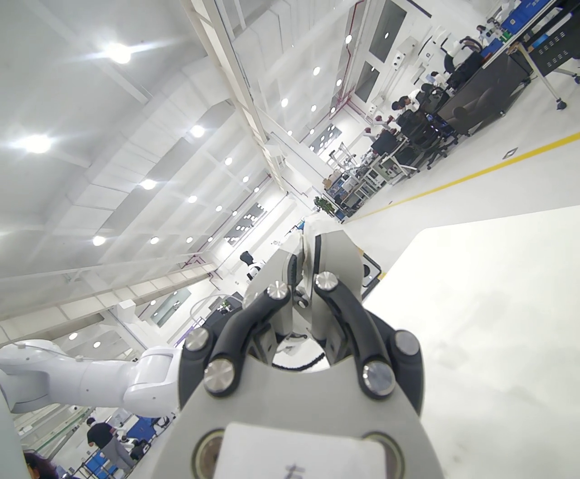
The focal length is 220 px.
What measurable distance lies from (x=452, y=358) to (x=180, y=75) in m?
4.021

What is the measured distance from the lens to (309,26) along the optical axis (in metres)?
3.922

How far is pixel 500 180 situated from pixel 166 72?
4141mm

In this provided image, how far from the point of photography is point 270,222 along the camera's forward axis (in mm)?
6934

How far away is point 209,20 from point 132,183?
2.661m

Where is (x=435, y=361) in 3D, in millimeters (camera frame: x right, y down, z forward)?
(218, 198, 312)

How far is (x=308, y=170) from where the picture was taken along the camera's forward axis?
5.851 metres

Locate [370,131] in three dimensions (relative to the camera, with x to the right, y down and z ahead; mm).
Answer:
(2497, -3067, 6692)

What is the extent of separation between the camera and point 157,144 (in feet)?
11.025

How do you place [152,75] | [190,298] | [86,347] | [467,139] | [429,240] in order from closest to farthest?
[429,240] < [152,75] < [467,139] < [86,347] < [190,298]

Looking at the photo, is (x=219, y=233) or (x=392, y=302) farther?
(x=219, y=233)

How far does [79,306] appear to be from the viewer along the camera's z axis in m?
4.080

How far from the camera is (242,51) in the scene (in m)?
3.335

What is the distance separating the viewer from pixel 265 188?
7.101 m

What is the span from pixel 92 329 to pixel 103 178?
144.11 inches

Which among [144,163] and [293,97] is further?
[293,97]

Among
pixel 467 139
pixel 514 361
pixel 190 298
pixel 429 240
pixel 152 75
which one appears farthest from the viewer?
pixel 190 298

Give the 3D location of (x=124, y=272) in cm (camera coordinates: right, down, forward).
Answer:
(-392.6, 100.2, 492.8)

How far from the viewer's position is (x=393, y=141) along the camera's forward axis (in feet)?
17.371

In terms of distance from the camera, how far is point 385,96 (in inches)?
255.14

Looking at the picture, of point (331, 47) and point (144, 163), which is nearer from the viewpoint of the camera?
point (144, 163)

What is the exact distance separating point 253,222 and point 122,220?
364.3 cm

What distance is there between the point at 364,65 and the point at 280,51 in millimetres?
3992
